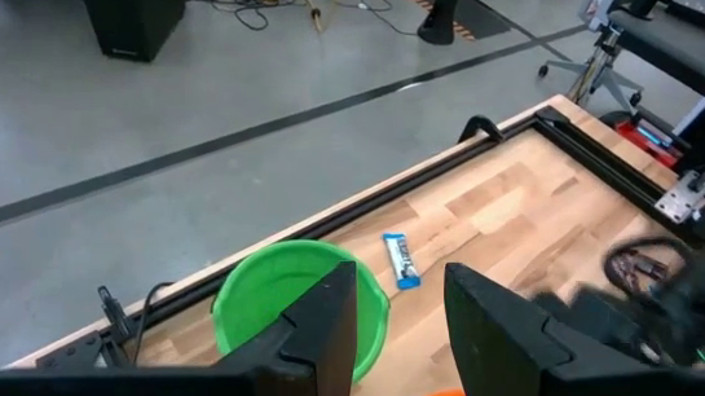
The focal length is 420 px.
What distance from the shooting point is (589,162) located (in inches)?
32.68

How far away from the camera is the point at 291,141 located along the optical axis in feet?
6.553

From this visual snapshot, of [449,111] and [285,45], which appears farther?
[285,45]

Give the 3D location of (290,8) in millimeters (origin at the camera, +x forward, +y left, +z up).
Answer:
(2843, 414, 1271)

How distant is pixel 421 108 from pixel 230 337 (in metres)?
2.093

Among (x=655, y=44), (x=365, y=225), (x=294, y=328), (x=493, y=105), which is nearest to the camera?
(x=294, y=328)

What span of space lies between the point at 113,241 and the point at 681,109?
318.4 cm

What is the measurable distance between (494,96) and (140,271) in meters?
2.099

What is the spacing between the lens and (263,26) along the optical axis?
2645 millimetres

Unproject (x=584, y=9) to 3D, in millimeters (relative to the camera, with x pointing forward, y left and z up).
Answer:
(3464, -1944, 1579)

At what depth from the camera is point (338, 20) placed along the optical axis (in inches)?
112.39

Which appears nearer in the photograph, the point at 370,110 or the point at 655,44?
the point at 655,44

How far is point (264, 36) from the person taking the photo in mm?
2570

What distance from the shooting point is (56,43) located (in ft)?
7.295

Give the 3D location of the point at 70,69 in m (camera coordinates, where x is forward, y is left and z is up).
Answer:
(2.109, 1.394, 0.636)

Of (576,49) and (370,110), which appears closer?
(370,110)

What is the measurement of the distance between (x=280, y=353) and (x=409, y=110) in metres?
2.312

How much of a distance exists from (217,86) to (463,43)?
170.0cm

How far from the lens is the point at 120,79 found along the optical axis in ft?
6.942

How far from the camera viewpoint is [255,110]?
211.4cm

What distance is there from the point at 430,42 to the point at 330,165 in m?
1.434

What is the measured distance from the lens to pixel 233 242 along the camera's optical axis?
5.190 ft

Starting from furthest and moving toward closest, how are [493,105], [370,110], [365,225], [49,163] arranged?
[493,105] > [370,110] > [49,163] > [365,225]
